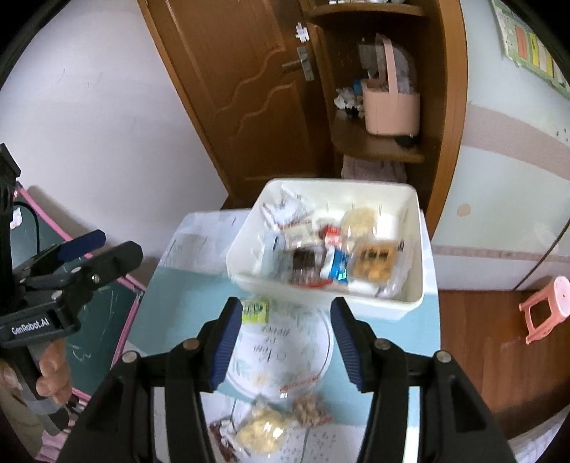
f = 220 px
<question>If you stretched a string from the spot at pixel <168, 183> straight to the spot at pixel <328, 313>, how long would it be? Give it in inches. Format: JSON</question>
<answer>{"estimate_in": 45.7}</answer>
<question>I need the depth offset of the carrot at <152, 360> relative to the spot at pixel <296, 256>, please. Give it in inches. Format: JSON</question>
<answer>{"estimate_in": null}</answer>
<question>Estimate the camera's range to the pink basket. Give it in inches. Format: JSON</question>
<answer>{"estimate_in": 19.1}</answer>
<question>Locate the green packet with one point. Format: JSON</question>
<answer>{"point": [255, 311]}</answer>
